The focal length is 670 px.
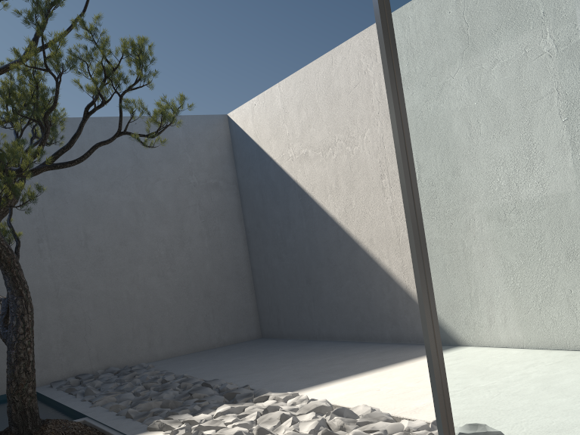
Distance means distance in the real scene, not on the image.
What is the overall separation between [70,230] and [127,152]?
109cm

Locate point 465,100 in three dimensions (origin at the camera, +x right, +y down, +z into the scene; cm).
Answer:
(51, -34, 199)

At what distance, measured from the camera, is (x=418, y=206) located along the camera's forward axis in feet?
6.00

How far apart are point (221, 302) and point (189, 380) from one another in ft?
8.22

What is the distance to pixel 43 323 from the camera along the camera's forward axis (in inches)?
269

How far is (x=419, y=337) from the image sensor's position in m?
5.67

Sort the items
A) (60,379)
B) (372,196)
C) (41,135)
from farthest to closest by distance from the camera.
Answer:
(60,379) → (372,196) → (41,135)

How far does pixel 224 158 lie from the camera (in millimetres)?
8158

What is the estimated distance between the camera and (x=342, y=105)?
6293 millimetres

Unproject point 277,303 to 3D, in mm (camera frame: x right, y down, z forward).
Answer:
(-149, 997, 7688)

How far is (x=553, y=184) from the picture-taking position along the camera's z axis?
7.05 ft

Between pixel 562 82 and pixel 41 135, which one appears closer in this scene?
pixel 562 82

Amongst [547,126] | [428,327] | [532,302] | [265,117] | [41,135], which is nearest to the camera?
[428,327]

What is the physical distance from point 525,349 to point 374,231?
4.07 m

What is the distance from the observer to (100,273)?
720cm

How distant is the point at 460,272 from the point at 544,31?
2.93 feet

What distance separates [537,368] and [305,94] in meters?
5.10

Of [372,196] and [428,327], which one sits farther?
[372,196]

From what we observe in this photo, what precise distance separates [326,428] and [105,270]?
4.73 m

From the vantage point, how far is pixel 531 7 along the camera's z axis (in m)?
2.20

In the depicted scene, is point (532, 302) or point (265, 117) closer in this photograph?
point (532, 302)

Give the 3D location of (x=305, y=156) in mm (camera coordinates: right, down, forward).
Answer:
(162, -620, 6888)

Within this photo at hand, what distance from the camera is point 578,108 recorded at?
2260 mm
